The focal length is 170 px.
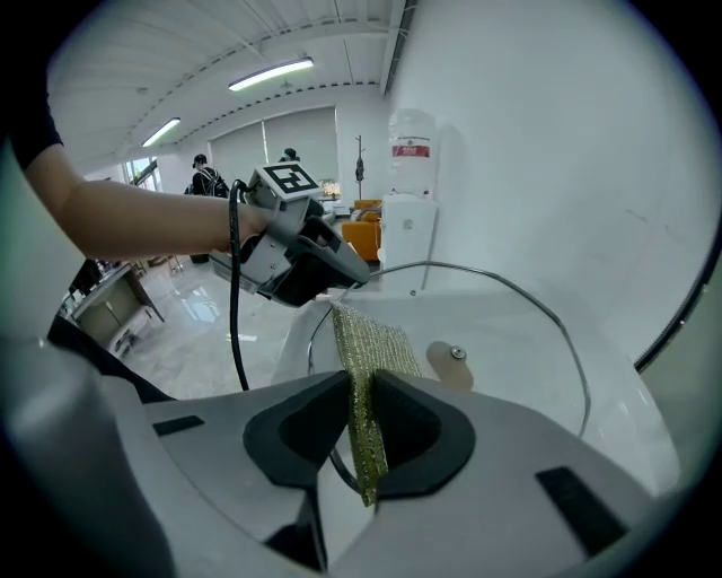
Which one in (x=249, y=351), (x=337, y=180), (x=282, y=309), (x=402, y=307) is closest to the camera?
(x=402, y=307)

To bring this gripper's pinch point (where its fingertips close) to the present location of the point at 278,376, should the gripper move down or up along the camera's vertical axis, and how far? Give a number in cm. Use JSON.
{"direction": "down", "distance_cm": 4.7}

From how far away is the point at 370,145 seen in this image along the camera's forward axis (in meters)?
2.757

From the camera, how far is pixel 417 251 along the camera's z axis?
102.4 cm

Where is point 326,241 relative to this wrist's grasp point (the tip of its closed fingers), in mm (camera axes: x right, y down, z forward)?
(-36, -105, 86)

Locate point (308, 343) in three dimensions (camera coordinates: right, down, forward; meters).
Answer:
(-0.067, 0.071, 0.198)

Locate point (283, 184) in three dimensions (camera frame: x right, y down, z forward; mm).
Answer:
(-85, -108, 156)

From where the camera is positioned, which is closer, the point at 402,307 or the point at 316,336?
the point at 316,336

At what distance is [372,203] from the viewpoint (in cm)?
275.6

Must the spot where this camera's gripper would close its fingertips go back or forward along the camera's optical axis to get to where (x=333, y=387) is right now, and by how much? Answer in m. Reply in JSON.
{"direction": "back", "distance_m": 0.022}

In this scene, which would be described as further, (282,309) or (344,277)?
(282,309)

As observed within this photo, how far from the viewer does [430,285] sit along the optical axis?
3.558 ft

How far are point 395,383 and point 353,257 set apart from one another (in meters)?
0.156

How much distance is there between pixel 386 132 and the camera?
8.502ft

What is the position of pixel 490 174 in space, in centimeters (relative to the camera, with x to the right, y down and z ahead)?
(43.0, -37.8, 43.6)

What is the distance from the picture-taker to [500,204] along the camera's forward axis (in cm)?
41.8

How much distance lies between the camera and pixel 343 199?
347.7cm

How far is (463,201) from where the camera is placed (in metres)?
0.637

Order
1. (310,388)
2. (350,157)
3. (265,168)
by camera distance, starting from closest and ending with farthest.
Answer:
(310,388), (265,168), (350,157)

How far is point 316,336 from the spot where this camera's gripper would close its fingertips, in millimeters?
112

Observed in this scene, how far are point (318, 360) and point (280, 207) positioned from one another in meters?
0.167

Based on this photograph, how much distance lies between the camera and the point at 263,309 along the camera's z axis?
1.453 metres

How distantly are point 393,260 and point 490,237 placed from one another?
0.627 metres

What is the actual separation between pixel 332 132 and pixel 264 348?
3.990 meters

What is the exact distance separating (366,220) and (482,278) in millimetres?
1292

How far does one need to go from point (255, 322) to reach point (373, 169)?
10.940 feet

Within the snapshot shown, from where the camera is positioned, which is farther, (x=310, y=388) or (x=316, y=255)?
(x=316, y=255)
